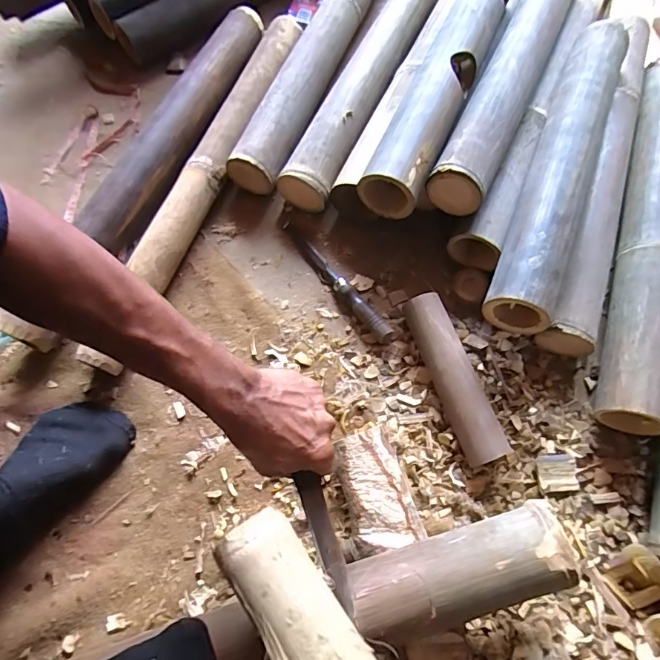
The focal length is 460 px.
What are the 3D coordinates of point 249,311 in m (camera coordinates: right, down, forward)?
(-0.113, -0.026, 0.649)

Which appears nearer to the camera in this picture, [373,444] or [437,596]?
[437,596]

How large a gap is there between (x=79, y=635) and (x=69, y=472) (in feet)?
0.578

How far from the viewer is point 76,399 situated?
0.596 metres

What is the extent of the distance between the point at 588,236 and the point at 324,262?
359mm

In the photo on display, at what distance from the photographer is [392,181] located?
0.568 m

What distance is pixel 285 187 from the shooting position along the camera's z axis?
2.221 feet

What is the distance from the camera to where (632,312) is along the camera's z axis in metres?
0.579

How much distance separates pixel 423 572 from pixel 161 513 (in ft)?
1.045

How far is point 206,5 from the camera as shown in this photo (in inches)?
31.44

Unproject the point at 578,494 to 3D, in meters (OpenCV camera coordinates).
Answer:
(0.305, 0.201, 0.566)

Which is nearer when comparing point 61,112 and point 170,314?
point 170,314

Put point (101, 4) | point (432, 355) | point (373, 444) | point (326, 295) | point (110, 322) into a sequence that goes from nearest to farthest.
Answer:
point (110, 322), point (373, 444), point (432, 355), point (326, 295), point (101, 4)

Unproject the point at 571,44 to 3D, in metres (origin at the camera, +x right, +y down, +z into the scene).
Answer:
(0.381, -0.451, 0.729)

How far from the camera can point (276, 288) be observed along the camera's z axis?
0.673m

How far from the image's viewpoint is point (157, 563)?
0.537 meters

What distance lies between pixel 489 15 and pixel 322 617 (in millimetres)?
795

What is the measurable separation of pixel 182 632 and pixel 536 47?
2.761ft

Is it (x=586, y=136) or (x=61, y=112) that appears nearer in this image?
(x=586, y=136)

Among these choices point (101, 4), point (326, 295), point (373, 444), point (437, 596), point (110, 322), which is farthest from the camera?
point (101, 4)

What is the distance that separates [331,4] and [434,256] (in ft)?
1.569

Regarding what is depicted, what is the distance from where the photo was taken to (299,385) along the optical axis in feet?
1.444

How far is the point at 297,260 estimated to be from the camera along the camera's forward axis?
0.693m
